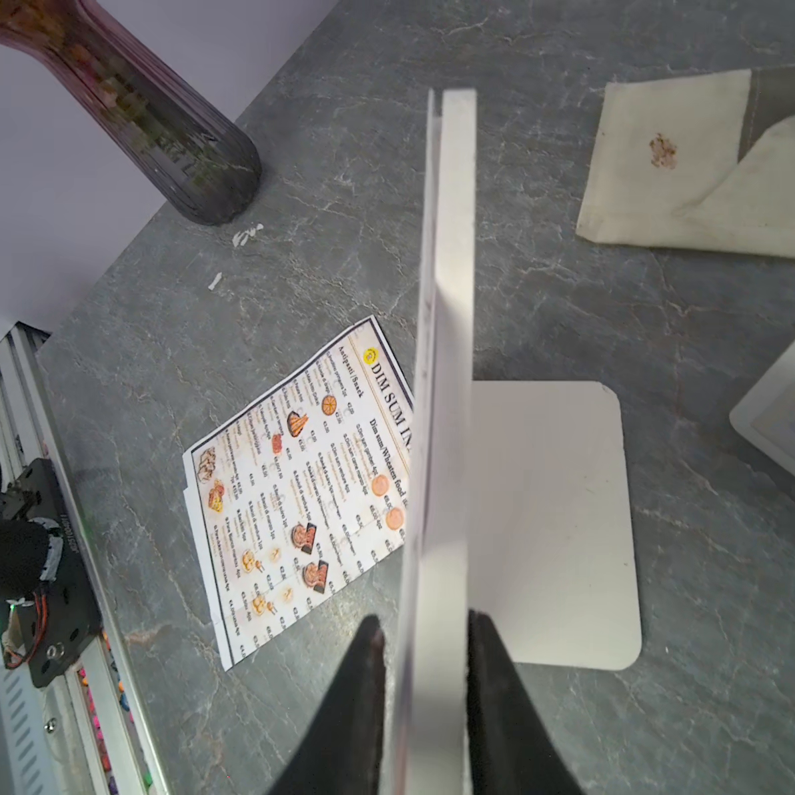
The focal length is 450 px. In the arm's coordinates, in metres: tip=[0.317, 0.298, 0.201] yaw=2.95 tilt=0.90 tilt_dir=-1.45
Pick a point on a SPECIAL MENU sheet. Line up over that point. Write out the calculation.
SPECIAL MENU sheet: at (299, 473)
Where the gripper would land: (423, 644)
Gap right in the image ≈ -0.173 m
Gap up in the image ≈ 0.082 m
Image right, in the arm's axes = (cos(yaw), sin(yaw)) = (cos(2.95), sin(2.95)) = (-0.982, 0.190)
Image up, in the arm's axes = (-sin(yaw), cos(yaw)) = (-0.190, -0.982)
Move = gap right * image right + gap up * image up = -0.173 * (-0.982, 0.190) + 0.082 * (-0.190, -0.982) = (0.154, -0.113) m
Target = tip + move = (0.317, 0.298) + (0.154, -0.113) = (0.471, 0.185) m
Length of the move = sqrt(0.154^2 + (-0.113)^2) = 0.191 m
Already lined up (within 0.02 m)? 0.191 >= 0.02, so no
